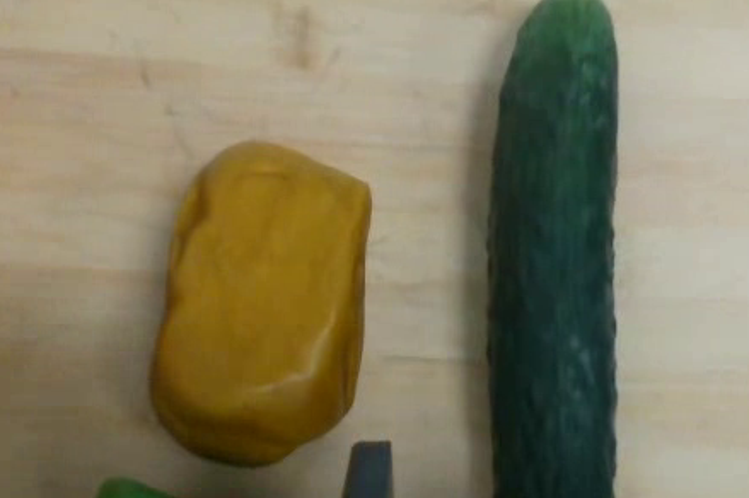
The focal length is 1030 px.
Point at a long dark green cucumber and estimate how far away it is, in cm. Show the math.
Position in the image: (555, 156)
Edges: (490, 309), (613, 309)
Apparent span = 613 - 490 = 123 px
Actual span ≈ 3.6 cm
Distance from the camera = focal length × actual span / apparent span = 1030 × 3.6 / 123 = 30.1 cm
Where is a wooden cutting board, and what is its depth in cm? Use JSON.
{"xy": [115, 62], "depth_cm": 33.8}
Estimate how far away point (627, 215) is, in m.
0.34
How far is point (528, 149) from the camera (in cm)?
30.9
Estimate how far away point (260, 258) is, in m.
0.28
